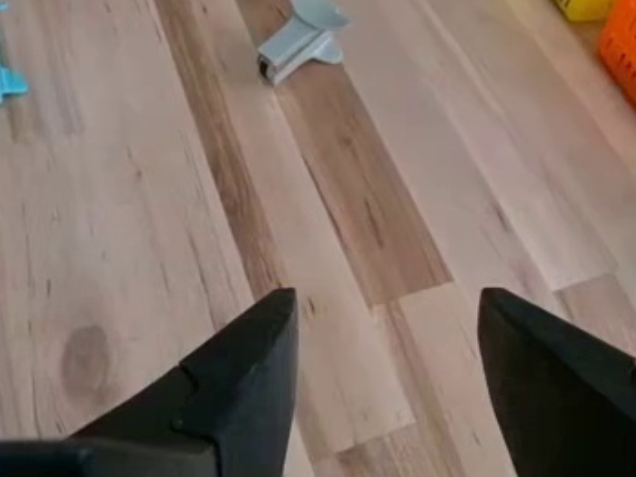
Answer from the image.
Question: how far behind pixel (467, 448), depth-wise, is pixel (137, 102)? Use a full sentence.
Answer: The offset in depth of pixel (137, 102) relative to pixel (467, 448) is 0.055 meters.

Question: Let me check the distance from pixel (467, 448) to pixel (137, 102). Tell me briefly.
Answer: Straight-line distance, pixel (467, 448) to pixel (137, 102): 0.211 meters.

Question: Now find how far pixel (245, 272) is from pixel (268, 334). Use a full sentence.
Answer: Pixel (245, 272) lies at a distance from pixel (268, 334) of about 0.163 meters.

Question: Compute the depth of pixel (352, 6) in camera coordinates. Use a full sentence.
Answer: Looking through the camera, pixel (352, 6) is about 0.347 meters away.

